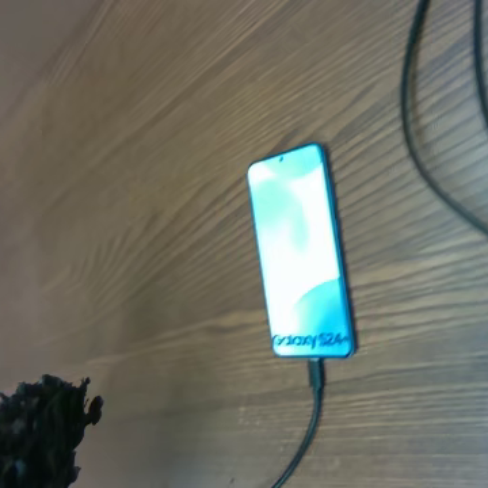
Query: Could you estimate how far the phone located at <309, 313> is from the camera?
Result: 33.3cm
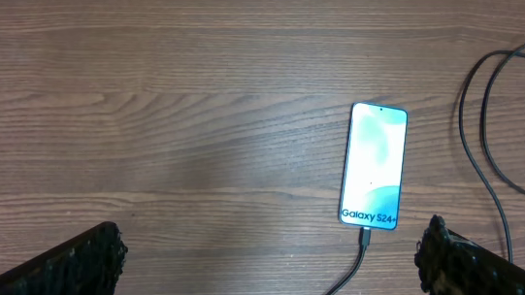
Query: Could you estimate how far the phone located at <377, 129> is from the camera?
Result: 41.3cm
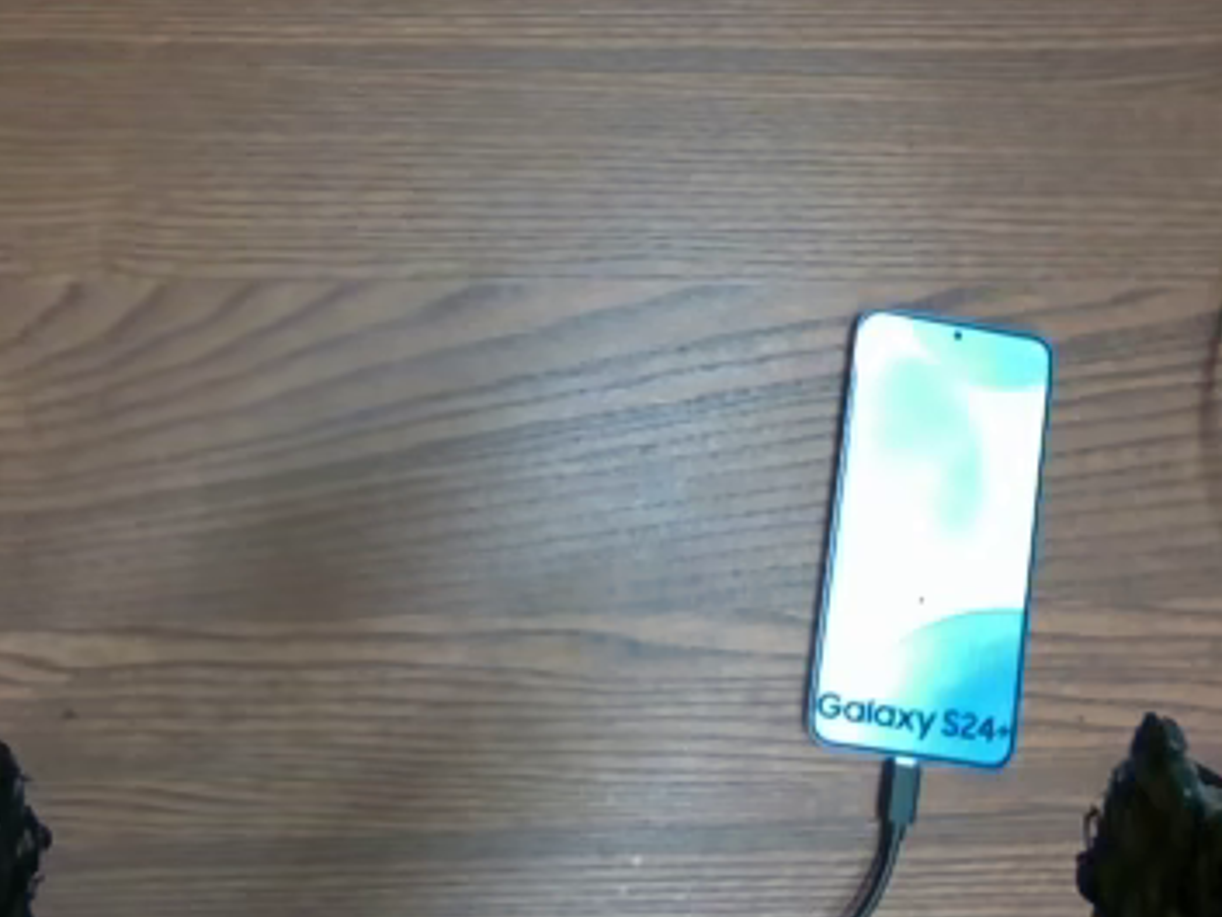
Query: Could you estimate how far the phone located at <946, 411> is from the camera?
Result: 41.2cm
